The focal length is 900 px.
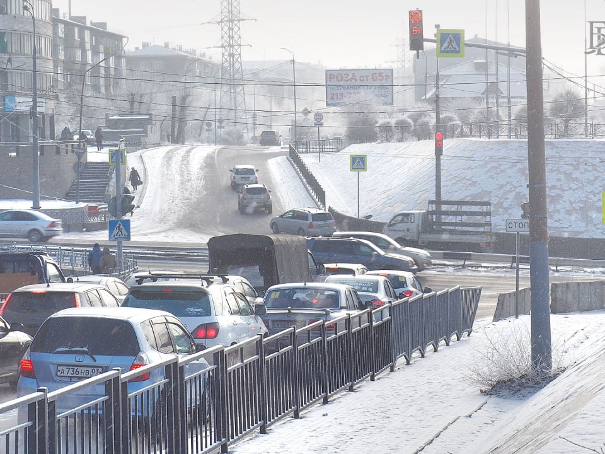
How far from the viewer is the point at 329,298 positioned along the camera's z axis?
15502 millimetres

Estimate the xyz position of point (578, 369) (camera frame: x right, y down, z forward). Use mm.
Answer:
(3259, 1680, 10562)

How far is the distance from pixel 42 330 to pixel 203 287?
11.9 feet

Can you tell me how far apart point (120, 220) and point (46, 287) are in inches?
474

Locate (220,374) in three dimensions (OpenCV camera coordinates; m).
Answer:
(-0.79, 1.43, 8.69)

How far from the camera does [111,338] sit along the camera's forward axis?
30.5ft

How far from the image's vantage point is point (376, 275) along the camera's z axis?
21.5 metres

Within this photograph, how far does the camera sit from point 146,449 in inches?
293

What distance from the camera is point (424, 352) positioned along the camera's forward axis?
16354 mm

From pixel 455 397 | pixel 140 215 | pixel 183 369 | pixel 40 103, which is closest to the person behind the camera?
pixel 183 369

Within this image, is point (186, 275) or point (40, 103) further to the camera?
point (40, 103)

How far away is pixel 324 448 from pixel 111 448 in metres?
2.85

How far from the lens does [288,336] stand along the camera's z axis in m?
10.9

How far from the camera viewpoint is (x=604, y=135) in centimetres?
6456

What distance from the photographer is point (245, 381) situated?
928 centimetres

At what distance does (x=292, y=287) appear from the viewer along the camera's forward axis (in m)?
15.6

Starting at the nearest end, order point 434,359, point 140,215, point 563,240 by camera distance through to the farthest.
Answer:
point 434,359 → point 563,240 → point 140,215

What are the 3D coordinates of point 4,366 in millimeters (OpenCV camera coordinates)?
(-4234, 1985, 12850)

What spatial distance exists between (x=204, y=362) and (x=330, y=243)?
2298 cm

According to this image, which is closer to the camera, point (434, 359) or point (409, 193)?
point (434, 359)

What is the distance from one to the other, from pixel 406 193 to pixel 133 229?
17615 millimetres

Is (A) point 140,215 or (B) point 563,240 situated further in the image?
(A) point 140,215

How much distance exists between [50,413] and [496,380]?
25.7 feet
